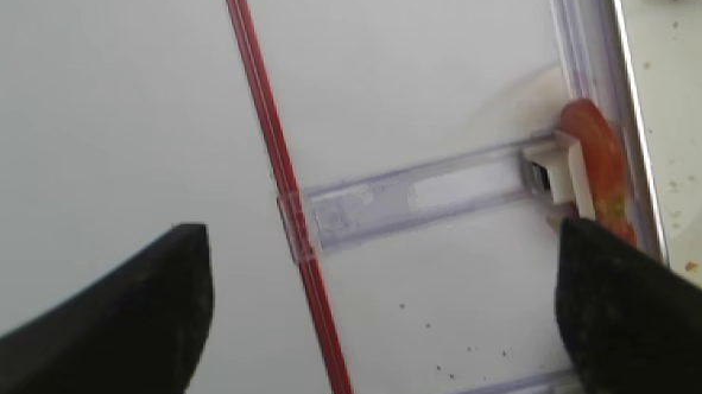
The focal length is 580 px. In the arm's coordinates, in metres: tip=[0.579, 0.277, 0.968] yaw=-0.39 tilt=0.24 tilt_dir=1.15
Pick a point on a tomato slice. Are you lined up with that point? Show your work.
Tomato slice: pixel (582, 120)
Going straight down, the gripper lands at: (377, 132)
Gap right in the picture ≈ 0.091 m
Gap up in the picture ≈ 0.012 m
Picture right, in the arm's axes = (cos(yaw), sin(yaw)) = (cos(-0.39), sin(-0.39)) = (0.925, -0.380)
Picture up, in the arm's axes = (-sin(yaw), cos(yaw)) = (0.380, 0.925)
Move = gap right × picture right + gap up × picture up = 0.091 × (0.925, -0.380) + 0.012 × (0.380, 0.925) = (0.089, -0.023) m
Target = tip + move = (0.579, 0.277) + (0.089, -0.023) = (0.668, 0.254) m
Length of the move = √(0.089² + (-0.023)²) = 0.092 m
Lined up (within 0.02 m)? 0.092 ≥ 0.02, so no
